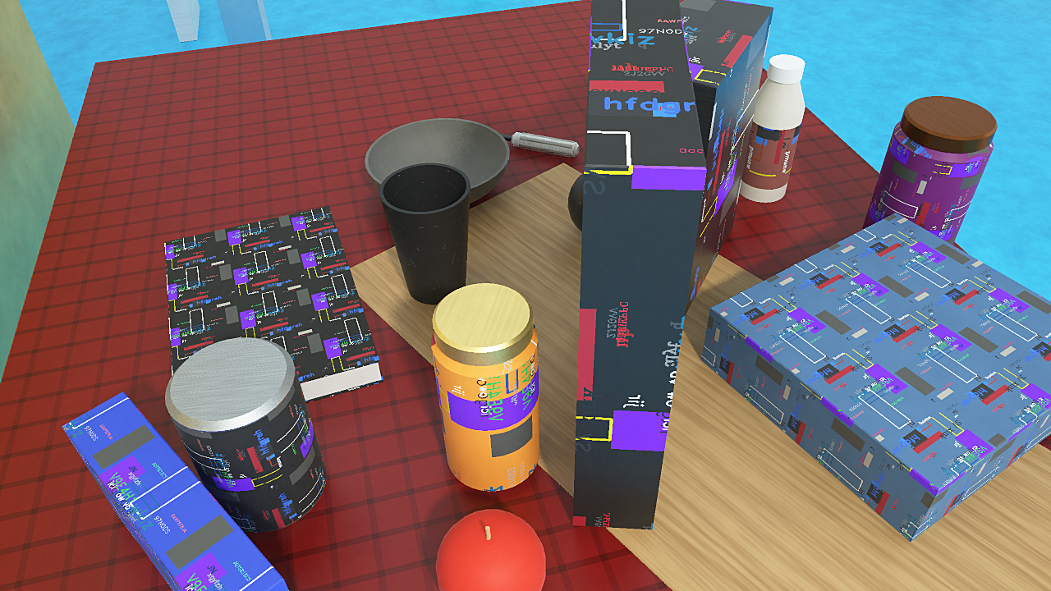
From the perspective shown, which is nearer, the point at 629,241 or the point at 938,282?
the point at 629,241

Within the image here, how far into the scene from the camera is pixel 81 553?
510 mm

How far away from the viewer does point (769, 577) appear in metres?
0.487

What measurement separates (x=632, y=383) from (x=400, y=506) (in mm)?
199

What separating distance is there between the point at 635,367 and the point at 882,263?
30.4 centimetres

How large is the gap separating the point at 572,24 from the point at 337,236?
551mm

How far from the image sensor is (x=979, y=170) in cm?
63.1

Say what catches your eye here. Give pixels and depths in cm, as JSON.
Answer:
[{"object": "bowl", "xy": [442, 147], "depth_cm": 83.6}, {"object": "box", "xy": [893, 367], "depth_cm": 53.7}]

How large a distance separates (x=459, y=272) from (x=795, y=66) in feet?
1.124

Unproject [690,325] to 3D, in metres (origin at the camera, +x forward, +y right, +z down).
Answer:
(0.652, 0.133, 0.024)

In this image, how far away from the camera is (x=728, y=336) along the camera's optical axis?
0.580 metres

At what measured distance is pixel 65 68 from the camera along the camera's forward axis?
270.9 centimetres

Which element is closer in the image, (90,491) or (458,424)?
(458,424)

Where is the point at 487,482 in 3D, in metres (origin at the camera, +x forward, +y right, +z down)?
(0.524, -0.025, 0.121)

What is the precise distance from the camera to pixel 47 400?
60.7 cm

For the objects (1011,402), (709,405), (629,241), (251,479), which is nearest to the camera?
(629,241)

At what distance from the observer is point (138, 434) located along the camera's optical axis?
46.4 cm

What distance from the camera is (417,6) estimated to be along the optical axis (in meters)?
3.045
